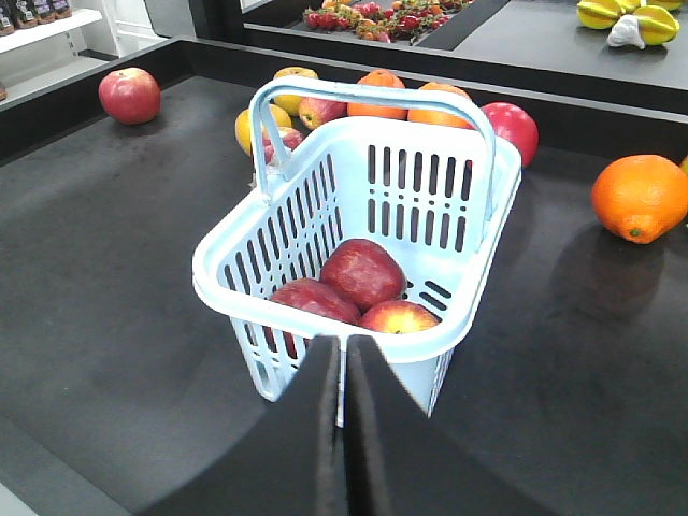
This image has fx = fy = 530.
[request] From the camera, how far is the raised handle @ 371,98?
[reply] Close to 0.358 m.
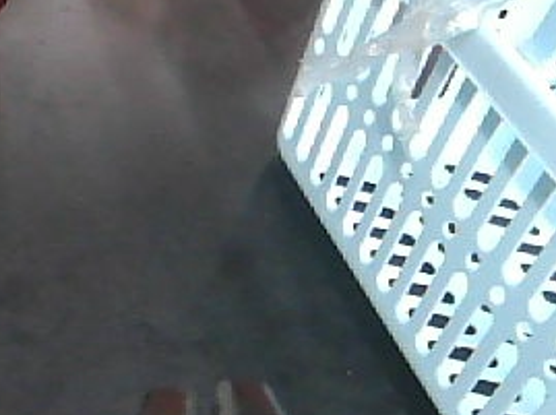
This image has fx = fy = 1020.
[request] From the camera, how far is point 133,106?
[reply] Close to 0.517 m.
